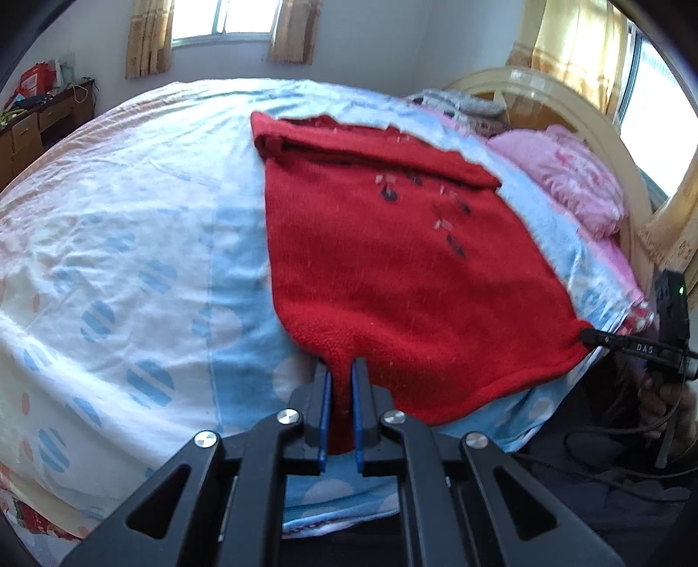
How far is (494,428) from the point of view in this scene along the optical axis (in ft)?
0.544

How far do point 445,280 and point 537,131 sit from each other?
141.3 cm

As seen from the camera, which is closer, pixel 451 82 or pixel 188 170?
pixel 188 170

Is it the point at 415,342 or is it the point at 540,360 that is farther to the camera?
the point at 540,360

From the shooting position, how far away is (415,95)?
1.263 meters

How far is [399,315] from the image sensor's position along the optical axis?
170mm

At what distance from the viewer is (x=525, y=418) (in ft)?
0.572

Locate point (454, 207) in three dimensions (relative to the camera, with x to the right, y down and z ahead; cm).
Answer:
(13.0, -10.3, 27.4)

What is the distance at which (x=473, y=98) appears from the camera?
1.141m

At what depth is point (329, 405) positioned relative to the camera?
92 mm

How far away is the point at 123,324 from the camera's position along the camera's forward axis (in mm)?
125

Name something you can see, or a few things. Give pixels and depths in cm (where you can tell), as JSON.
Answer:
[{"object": "red sweater", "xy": [392, 261], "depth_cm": 19.4}, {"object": "curtained window", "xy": [222, 19]}, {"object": "cream headboard", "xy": [545, 93]}, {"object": "bed", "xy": [130, 261], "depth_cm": 14.8}, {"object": "wooden desk", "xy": [44, 122]}, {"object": "pink pillow", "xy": [567, 174]}]

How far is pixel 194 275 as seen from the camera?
6.24 inches

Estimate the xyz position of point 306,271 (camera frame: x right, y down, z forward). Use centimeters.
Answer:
(-2.2, -1.7, 17.0)

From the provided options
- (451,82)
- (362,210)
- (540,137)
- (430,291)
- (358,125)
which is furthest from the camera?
(451,82)

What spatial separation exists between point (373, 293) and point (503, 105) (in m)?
1.652

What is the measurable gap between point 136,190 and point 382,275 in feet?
0.838
